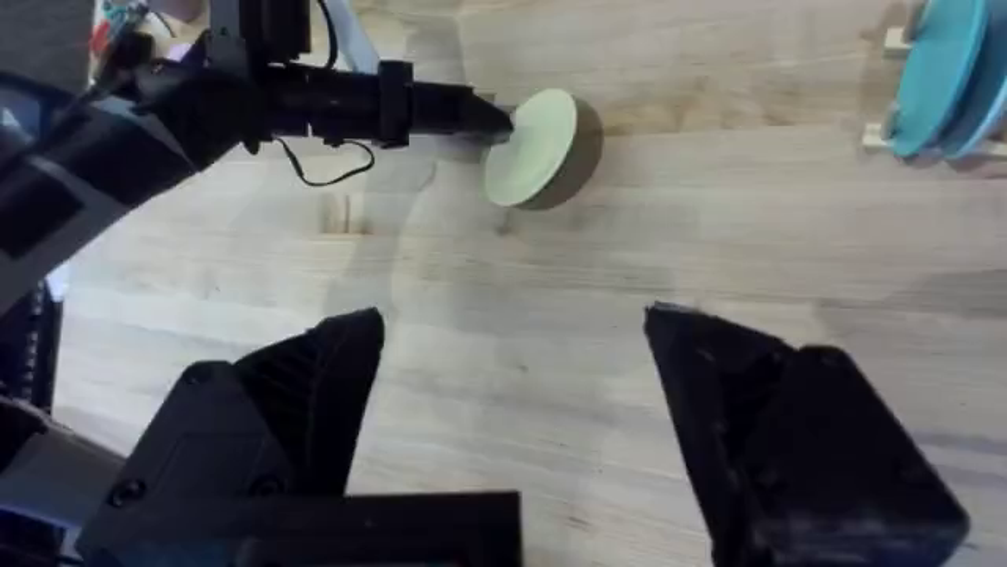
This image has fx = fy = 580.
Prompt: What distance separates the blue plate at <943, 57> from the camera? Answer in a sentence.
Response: That's 32.6 cm.

